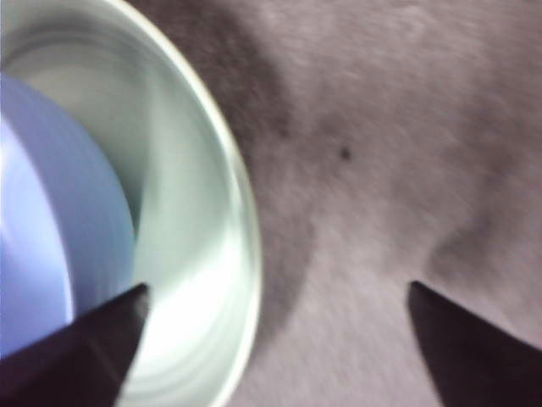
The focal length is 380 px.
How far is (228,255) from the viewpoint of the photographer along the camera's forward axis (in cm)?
15.3

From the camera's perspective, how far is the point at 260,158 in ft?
0.476

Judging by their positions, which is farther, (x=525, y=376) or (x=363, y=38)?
(x=363, y=38)

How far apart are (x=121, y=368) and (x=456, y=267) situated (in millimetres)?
108

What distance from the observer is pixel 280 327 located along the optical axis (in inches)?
6.12

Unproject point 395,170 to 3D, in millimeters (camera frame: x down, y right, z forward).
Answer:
(-11, 40, 130)

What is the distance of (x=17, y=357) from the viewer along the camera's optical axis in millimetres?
79

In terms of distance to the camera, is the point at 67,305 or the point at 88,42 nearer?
the point at 67,305

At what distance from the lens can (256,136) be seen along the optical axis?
144 mm

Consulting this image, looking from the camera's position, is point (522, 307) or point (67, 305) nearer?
point (67, 305)

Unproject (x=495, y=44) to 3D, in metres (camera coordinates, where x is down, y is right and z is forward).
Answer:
(-0.047, 0.065, 0.114)

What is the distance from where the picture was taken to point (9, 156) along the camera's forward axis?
169 millimetres

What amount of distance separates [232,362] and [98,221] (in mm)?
67

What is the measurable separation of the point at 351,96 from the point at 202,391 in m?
0.125

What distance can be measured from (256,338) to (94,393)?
0.076m

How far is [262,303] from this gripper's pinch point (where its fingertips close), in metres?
0.036

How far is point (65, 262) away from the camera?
3.95 inches

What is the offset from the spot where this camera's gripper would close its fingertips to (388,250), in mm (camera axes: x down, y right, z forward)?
(-13, 38, 12)

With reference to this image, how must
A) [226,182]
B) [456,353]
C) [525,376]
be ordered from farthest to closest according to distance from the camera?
[226,182], [456,353], [525,376]

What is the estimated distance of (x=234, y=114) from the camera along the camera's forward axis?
14.5 cm

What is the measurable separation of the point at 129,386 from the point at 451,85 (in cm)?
18.8

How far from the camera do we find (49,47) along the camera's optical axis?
0.547ft

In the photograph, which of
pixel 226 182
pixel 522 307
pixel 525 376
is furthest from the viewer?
pixel 226 182

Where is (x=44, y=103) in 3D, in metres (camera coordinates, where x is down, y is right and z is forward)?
(-0.031, -0.072, 0.119)

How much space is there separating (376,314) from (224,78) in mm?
104

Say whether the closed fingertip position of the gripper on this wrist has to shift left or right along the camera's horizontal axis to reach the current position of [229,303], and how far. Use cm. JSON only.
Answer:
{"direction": "left", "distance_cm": 2.0}

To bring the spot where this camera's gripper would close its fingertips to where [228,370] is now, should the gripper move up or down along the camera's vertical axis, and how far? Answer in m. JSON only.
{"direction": "down", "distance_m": 0.031}
